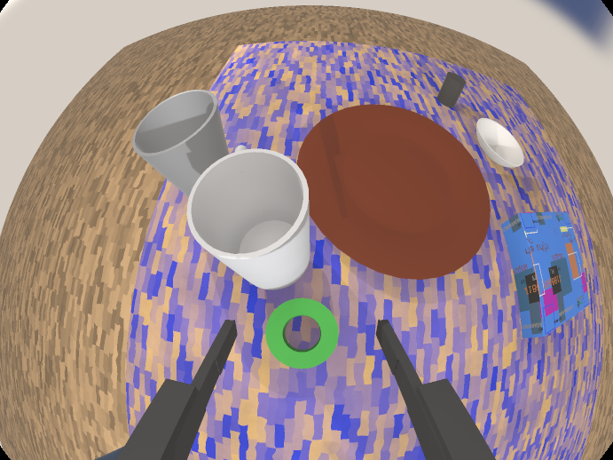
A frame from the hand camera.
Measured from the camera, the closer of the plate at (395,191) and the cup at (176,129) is the cup.
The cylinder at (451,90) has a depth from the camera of 0.29 metres.
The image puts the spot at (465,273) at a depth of 0.21 metres.
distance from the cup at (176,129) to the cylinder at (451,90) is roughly 0.41 metres
